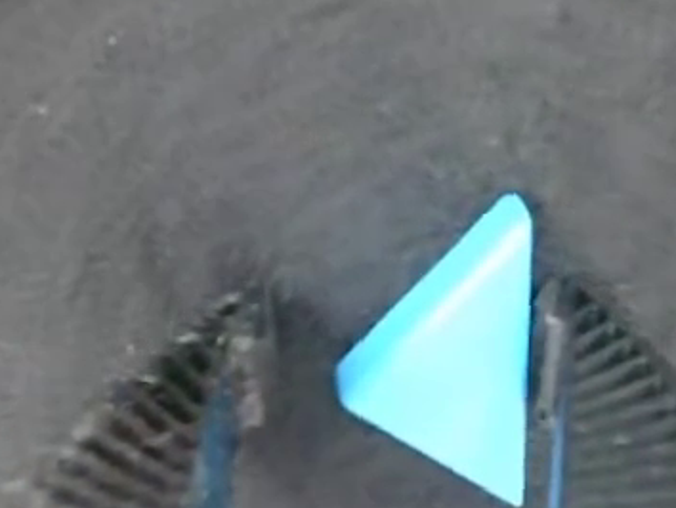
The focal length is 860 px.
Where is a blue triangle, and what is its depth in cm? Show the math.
Position in the image: (434, 375)
Endpoints: (357, 344), (528, 350)
Size in the image = √((528 − 357)² + (350 − 344)²) = 171 px
True size ≈ 2.4 cm
Distance = focal length × true size ÷ size in the image = 860 × 2.4 ÷ 171 = 12.1 cm
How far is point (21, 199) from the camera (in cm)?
10.1
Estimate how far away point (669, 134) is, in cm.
11.2
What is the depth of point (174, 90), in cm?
9.8
